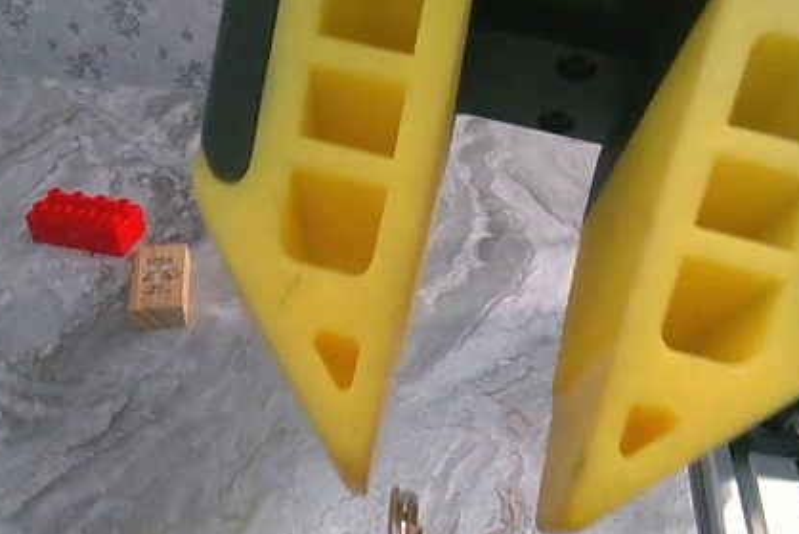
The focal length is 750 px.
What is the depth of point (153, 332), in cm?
40.8
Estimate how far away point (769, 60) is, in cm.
7.9
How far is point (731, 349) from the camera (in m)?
0.083
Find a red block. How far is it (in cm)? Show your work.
Pixel: (69, 221)
Edges: (29, 213), (145, 231)
Size in the image = √((145 - 29)² + (231 - 213)²) = 117 px
Actual size ≈ 7.0 cm
Depth = focal length × actual size / size in the image = 750 × 7.0 / 117 = 44.9 cm
